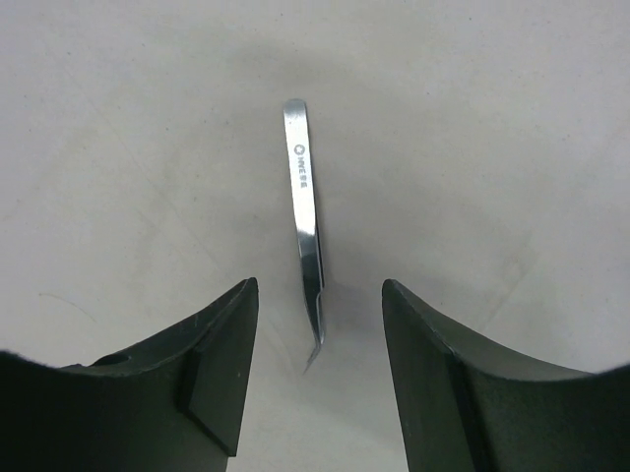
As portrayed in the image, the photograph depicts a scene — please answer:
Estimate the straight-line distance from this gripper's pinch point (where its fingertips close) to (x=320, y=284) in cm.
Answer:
2.5

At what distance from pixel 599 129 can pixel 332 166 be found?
0.351 ft

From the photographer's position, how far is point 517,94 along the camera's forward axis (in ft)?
0.50

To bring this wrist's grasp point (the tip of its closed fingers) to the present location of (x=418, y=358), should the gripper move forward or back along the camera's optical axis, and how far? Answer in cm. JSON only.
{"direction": "back", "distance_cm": 5.8}

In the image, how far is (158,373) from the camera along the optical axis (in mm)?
61

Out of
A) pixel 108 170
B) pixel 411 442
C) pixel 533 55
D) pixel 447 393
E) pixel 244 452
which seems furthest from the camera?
pixel 244 452

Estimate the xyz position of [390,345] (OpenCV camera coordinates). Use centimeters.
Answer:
(2.3, 3.5, 13.0)

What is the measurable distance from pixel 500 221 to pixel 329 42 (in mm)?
102

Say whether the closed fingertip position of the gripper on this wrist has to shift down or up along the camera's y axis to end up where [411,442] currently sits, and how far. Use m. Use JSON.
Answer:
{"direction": "down", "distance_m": 0.034}

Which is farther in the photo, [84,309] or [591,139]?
[84,309]

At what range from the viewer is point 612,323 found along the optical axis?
0.546ft

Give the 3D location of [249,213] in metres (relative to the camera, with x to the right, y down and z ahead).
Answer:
(-0.033, -0.013, 0.173)

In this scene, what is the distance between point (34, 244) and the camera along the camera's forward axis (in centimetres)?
18.6

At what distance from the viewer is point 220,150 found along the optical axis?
16.8 centimetres

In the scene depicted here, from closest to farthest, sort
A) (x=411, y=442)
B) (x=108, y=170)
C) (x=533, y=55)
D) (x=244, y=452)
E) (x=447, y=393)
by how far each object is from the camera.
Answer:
(x=447, y=393) → (x=411, y=442) → (x=533, y=55) → (x=108, y=170) → (x=244, y=452)

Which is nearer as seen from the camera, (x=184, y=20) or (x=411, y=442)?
(x=411, y=442)

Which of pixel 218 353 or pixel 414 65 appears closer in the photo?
pixel 218 353

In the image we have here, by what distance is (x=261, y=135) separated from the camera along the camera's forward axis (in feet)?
0.54

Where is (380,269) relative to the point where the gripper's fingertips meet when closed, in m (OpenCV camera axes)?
(0.027, -0.006, 0.023)

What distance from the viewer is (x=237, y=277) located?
7.06 inches

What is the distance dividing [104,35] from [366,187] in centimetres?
12.9

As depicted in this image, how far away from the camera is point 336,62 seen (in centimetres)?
15.6

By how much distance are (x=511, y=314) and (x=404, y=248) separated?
5.6 centimetres

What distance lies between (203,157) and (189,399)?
121 millimetres

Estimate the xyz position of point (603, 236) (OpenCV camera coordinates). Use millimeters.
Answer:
(117, -2, 159)

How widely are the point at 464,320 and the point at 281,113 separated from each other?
12.1 cm

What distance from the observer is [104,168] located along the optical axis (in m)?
0.17
